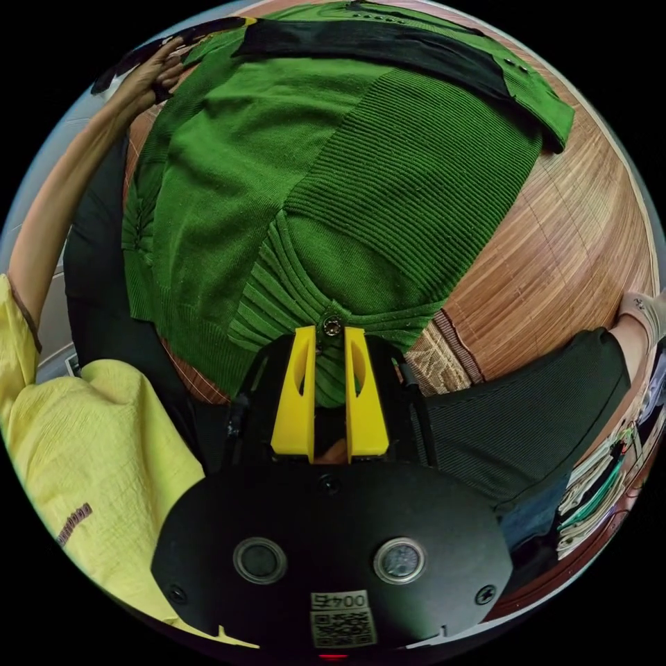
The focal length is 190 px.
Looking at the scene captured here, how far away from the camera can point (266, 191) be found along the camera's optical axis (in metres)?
0.140

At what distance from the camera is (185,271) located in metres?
0.178

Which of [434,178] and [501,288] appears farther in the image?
[501,288]

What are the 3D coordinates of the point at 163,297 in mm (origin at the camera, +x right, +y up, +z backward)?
(-231, 53, -196)

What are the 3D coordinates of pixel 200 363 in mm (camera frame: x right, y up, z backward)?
(-188, -37, -232)

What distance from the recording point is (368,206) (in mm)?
133

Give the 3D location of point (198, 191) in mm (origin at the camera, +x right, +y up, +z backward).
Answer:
(-153, 163, -146)

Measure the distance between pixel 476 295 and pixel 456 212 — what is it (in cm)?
7.6

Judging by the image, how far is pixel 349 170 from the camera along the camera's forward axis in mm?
126

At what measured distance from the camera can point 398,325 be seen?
0.160m

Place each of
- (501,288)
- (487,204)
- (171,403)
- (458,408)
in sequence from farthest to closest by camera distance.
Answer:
(171,403) > (458,408) > (501,288) > (487,204)

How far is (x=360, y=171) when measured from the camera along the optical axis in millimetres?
125

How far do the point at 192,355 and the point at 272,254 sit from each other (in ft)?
0.621

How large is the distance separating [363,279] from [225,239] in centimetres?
14.3

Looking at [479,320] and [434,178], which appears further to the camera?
[479,320]

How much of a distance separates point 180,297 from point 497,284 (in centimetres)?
34.7

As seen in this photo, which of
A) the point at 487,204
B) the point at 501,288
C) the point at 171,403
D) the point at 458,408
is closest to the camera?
the point at 487,204

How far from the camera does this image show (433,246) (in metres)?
0.134

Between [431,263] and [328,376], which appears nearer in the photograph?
[431,263]

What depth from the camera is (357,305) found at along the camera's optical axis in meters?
0.165

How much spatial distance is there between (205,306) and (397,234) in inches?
8.24

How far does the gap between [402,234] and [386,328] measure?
0.261 ft

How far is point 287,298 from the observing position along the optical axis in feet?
0.564
